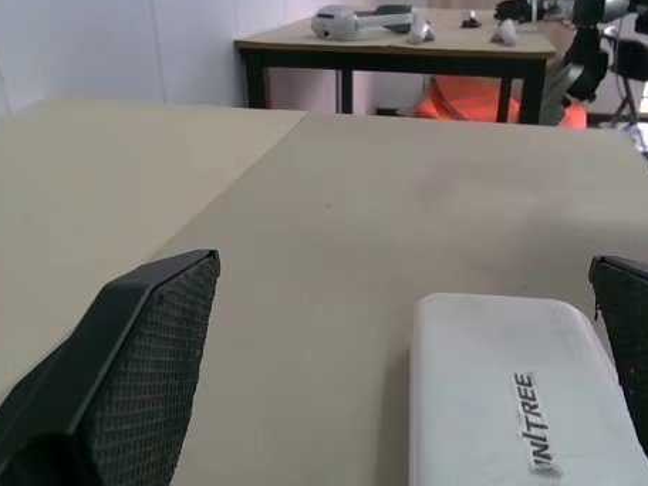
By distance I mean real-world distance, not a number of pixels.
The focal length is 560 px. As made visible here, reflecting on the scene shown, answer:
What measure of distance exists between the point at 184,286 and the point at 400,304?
22.6cm

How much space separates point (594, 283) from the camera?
0.327 ft

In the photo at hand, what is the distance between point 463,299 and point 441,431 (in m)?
0.092

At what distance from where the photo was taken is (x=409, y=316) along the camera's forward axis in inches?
11.47

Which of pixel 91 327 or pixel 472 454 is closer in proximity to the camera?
pixel 91 327

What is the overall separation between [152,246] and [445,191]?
236mm

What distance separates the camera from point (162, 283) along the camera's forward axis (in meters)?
0.080

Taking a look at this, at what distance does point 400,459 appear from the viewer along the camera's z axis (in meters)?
0.208

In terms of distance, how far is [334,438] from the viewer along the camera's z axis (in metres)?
0.217

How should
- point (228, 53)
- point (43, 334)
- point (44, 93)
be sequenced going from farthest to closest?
point (228, 53), point (44, 93), point (43, 334)

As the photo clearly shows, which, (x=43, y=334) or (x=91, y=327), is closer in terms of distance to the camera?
(x=91, y=327)

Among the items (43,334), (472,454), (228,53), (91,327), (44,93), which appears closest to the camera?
(91,327)

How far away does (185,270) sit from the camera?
88mm

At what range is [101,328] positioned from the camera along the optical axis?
69mm

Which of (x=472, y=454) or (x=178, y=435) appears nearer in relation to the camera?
(x=178, y=435)

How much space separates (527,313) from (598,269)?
17.2 centimetres

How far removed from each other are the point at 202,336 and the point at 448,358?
5.98 inches

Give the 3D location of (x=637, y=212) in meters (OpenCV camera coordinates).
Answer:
(0.242, -0.024, 0.415)

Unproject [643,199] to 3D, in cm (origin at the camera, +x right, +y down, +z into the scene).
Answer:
(25.8, -3.5, 43.4)

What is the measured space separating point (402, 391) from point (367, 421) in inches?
0.98

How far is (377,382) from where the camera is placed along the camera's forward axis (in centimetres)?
24.5

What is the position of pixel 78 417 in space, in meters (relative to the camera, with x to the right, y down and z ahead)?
(-0.025, 0.018, 0.059)

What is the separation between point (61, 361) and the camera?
0.065 metres
